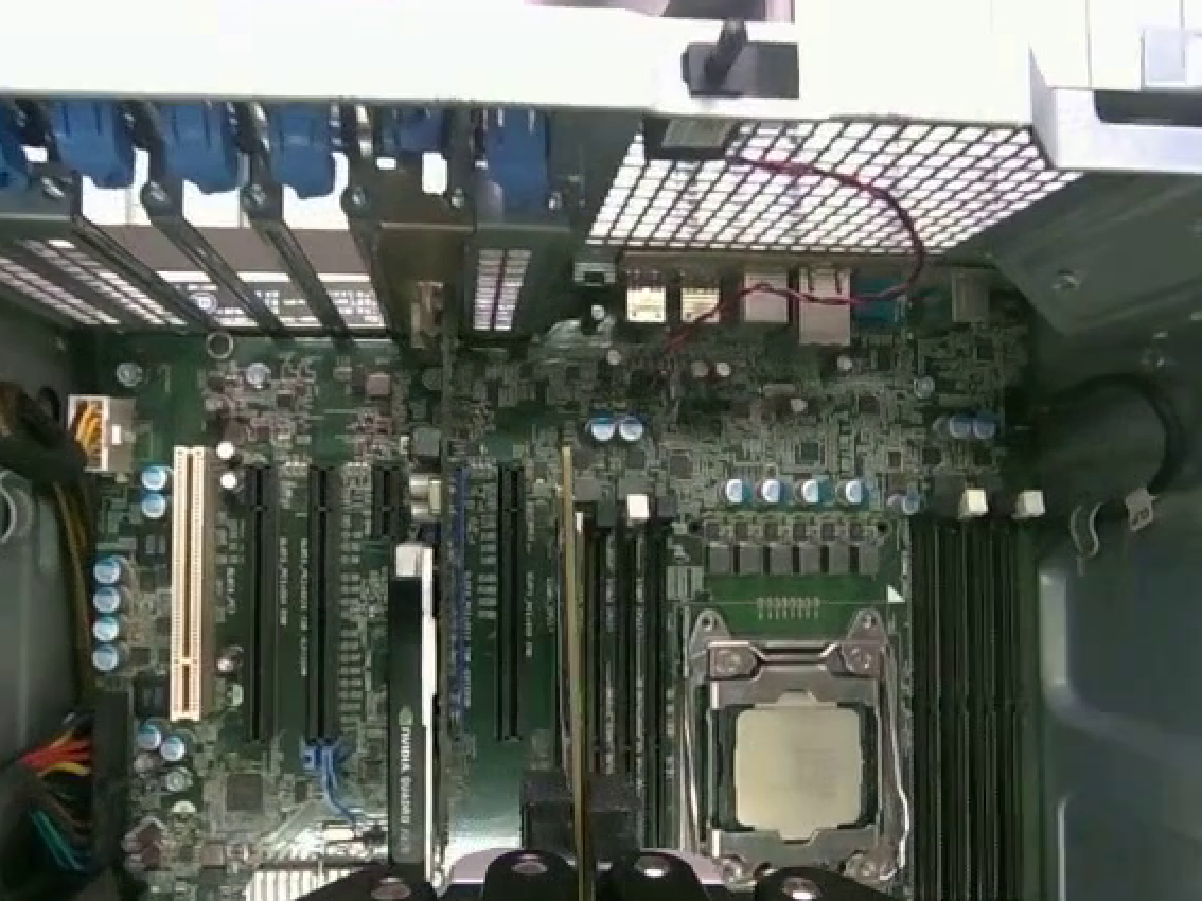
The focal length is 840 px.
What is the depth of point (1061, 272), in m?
0.23
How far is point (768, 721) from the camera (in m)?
0.28
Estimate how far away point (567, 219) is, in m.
0.18
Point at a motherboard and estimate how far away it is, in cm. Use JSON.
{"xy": [333, 592], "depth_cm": 27.6}
